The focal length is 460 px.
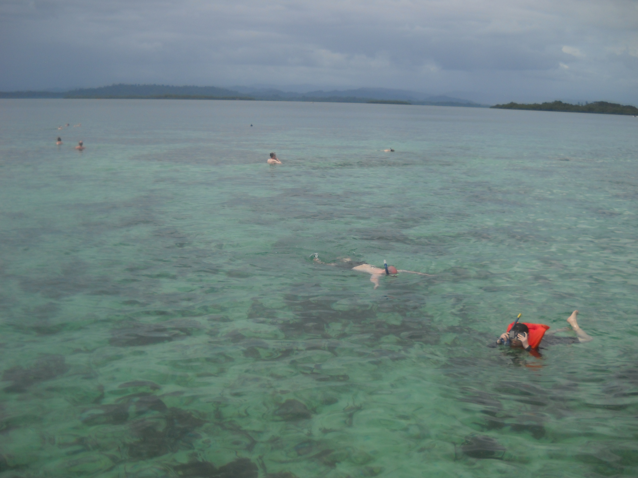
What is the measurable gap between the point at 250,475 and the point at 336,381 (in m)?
2.61

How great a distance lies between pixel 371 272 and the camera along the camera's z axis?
13.5 meters

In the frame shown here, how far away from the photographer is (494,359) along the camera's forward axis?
9.38 m

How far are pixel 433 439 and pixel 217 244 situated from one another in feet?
35.9

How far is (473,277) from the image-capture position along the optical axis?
13.6 meters

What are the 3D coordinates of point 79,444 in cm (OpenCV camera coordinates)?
(-345, 297, 668)

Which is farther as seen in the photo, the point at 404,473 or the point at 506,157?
the point at 506,157

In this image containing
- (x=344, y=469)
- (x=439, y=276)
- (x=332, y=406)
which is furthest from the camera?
(x=439, y=276)

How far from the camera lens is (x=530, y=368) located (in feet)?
29.7

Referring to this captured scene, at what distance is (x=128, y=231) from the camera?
55.9ft

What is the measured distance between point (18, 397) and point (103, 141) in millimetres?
45859

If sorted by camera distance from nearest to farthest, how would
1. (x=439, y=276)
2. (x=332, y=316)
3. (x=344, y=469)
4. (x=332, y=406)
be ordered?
(x=344, y=469) → (x=332, y=406) → (x=332, y=316) → (x=439, y=276)

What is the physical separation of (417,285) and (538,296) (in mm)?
3179

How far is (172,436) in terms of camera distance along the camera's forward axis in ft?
22.6

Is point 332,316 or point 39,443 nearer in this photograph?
point 39,443

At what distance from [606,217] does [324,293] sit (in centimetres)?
1556

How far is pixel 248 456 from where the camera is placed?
658 cm

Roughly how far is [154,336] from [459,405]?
624 cm

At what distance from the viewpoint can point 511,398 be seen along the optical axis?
802 cm

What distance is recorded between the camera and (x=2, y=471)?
20.0 feet

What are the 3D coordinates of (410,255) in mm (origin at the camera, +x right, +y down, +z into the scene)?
(3006, 555, 15239)

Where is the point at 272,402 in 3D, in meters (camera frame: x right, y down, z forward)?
(-0.79, 2.76, 7.82)

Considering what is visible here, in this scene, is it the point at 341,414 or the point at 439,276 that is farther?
the point at 439,276
